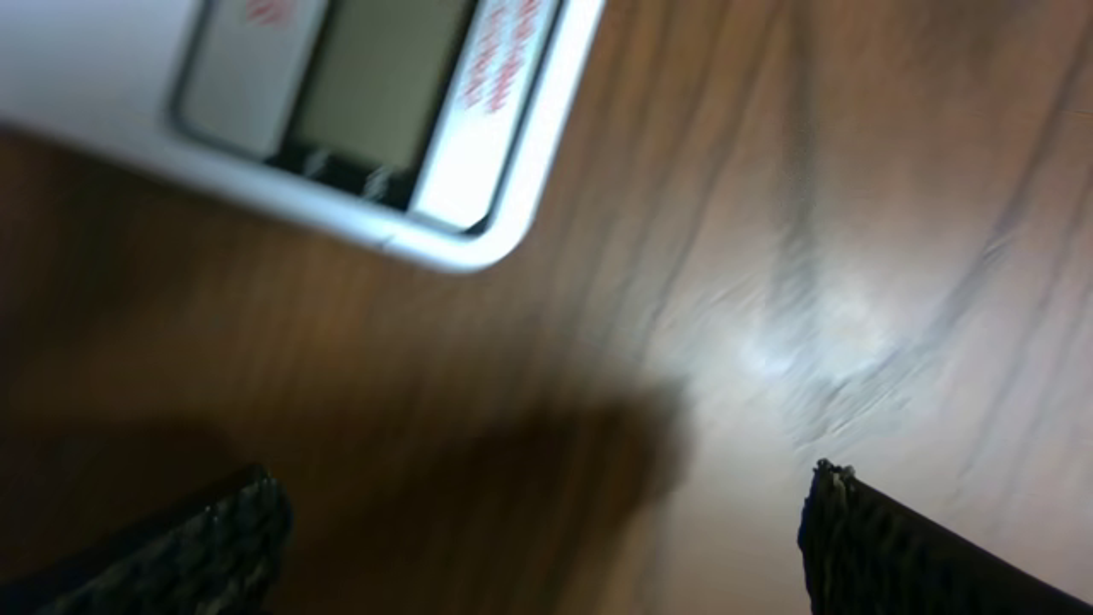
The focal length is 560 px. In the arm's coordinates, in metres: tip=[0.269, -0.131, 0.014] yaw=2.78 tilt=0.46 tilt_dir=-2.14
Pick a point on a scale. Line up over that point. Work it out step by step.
Scale: pixel (354, 113)
Spot straight below the gripper: (533, 461)
Error right in the picture ~ -0.034 m
Error up in the picture ~ 0.067 m
Picture right, in the arm's axes = (cos(yaw), sin(yaw)) = (cos(2.78), sin(2.78)) = (-0.935, 0.354)
Picture up, in the arm's axes = (-sin(yaw), cos(yaw)) = (-0.354, -0.935)
Move = error right * picture right + error up * picture up = -0.034 * (-0.935, 0.354) + 0.067 * (-0.354, -0.935) = (0.008, -0.075) m
Target = tip + move = (0.269, -0.131) + (0.008, -0.075) = (0.277, -0.206) m
Distance to move = sqrt(0.008**2 + (-0.075)**2) = 0.075 m
Lined up to begin with (within 0.02 m)? 0.075 >= 0.02, so no
